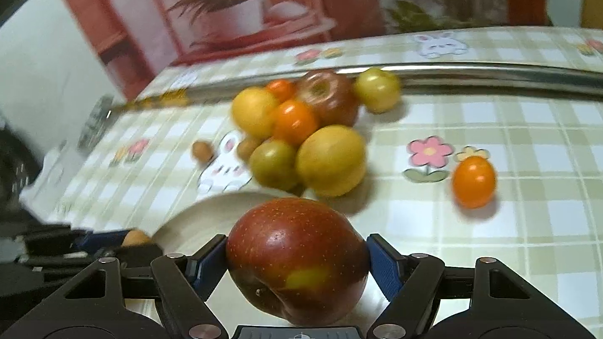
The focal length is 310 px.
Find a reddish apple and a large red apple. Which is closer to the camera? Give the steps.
Reddish apple: at (325, 90), depth ≈ 28.3 cm
Large red apple: at (297, 259), depth ≈ 10.8 cm
Comparison: 10.8 < 28.3
Closer to the camera: large red apple
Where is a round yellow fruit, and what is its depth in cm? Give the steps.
Location: (253, 107)
Endpoints: (247, 134), (259, 87)
Span in the image = √((259 - 247)² + (134 - 87)²) = 49 px
Actual span ≈ 5.2 cm
Distance = focal length × actual span / span in the image = 310 × 5.2 / 49 = 32.9 cm
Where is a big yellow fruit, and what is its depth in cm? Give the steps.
Location: (332, 156)
Endpoints: (331, 125), (331, 196)
Span in the image = 196 - 125 = 71 px
Actual span ≈ 5.6 cm
Distance = focal length × actual span / span in the image = 310 × 5.6 / 71 = 24.5 cm
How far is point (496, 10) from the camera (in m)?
0.502
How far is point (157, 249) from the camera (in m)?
0.219
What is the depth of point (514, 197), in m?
0.202
